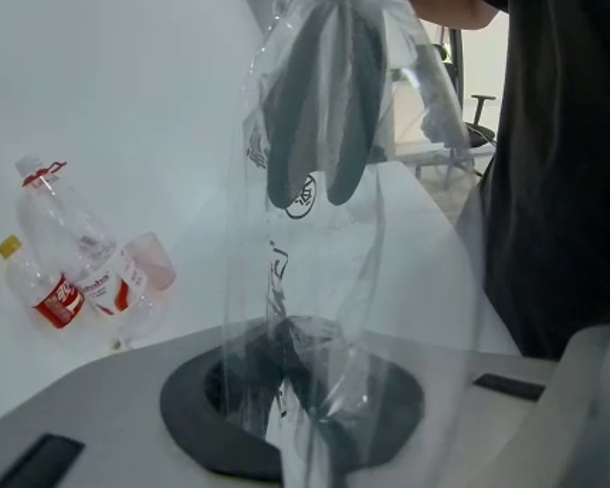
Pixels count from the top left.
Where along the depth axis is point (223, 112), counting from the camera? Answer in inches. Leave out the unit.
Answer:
28.1
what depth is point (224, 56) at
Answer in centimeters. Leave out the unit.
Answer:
71.2
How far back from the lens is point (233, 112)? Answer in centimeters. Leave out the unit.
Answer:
80.9
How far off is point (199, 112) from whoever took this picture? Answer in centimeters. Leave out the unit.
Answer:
55.1
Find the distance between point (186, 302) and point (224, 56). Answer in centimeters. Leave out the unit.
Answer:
104.4
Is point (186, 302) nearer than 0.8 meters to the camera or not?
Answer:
Yes.
